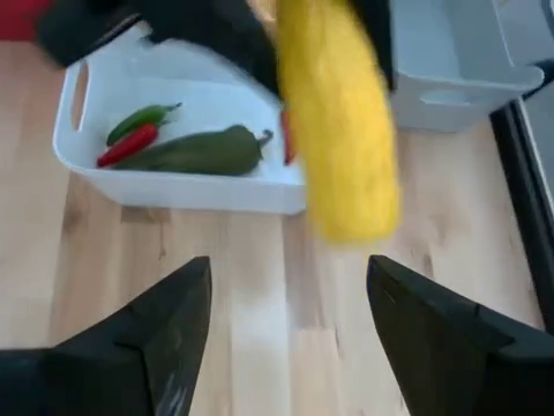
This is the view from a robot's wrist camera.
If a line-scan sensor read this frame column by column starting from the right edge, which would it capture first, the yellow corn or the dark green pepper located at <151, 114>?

the yellow corn

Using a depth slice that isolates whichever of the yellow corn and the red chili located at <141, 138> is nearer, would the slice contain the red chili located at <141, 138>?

no

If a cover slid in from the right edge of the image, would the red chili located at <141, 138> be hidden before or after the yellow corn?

after

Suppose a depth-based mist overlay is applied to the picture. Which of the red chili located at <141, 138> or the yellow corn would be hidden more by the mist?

the red chili

